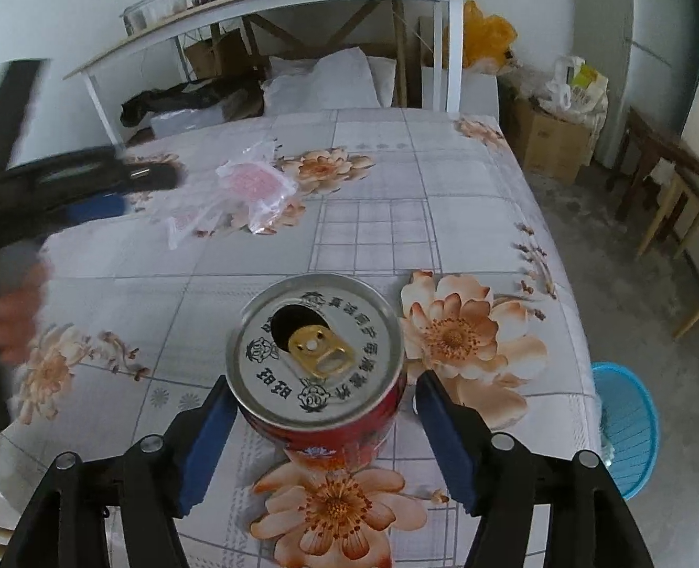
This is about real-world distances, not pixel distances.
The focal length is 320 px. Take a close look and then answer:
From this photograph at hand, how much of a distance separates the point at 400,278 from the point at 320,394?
0.154 metres

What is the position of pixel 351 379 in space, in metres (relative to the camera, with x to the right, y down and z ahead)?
(0.001, 0.028, 0.092)

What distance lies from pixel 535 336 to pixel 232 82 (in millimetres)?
1172

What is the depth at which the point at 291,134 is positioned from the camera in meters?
0.415

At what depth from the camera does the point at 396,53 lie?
1128mm

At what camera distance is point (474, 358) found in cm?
18.6

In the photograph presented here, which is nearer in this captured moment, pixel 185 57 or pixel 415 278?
pixel 415 278

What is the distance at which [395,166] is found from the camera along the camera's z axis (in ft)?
1.094

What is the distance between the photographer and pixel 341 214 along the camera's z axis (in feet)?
0.934

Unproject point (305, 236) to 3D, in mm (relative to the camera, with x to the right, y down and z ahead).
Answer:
(-37, -41, 270)

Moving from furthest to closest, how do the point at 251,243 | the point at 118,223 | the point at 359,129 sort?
the point at 359,129 → the point at 118,223 → the point at 251,243

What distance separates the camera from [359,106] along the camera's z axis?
1.146 metres

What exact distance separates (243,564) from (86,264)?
34.3cm

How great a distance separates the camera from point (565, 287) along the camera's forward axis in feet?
0.758

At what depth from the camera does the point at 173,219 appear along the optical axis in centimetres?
30.9

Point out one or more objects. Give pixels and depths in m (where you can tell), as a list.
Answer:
- opened red milk-drink can [318, 362]: 0.095 m
- blue trash basket [627, 415]

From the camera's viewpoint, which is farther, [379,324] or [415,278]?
[415,278]

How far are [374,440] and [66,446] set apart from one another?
0.232 meters
